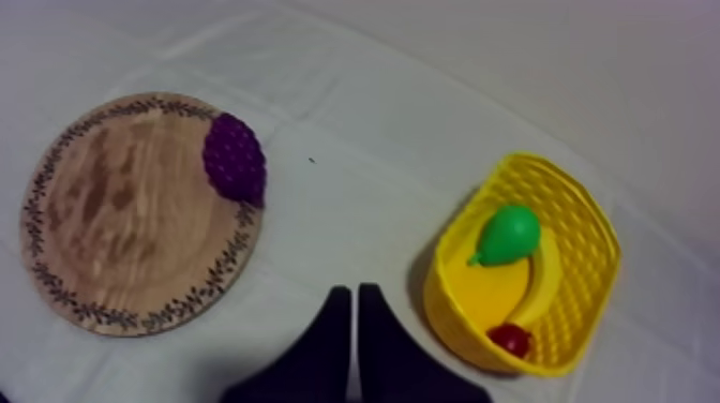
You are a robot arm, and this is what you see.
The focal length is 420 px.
Query: For this image, is the point at [691, 134] less than 30 centimeters away from the camera? Answer yes or no.
Result: no
Query: how far away is the point at [465, 280] from the camera in this shot
A rough figure will do.
Result: 44 centimeters
Query: Who's closer to the camera, the point at [470, 245] or the point at [354, 57]?
Result: the point at [470, 245]
Query: Camera distance of the point at [362, 260]? A rough figure will do.
Result: 44 centimeters
Query: Tell me how far into the scene the point at [104, 20] sits, measured from the camera. A rough figure will do.
Result: 52 centimeters
Query: Find the distance between the point at [373, 110] and the camera. A rough figure will do.
Result: 54 centimeters
Query: Estimate the distance that separates the point at [465, 280] and the point at [373, 110]. A rough figure will do.
Result: 25 centimeters
Query: If you measured straight from the point at [691, 134] to the point at [362, 260] with a ruler, what would you get? A rough figure will do.
Result: 49 centimeters
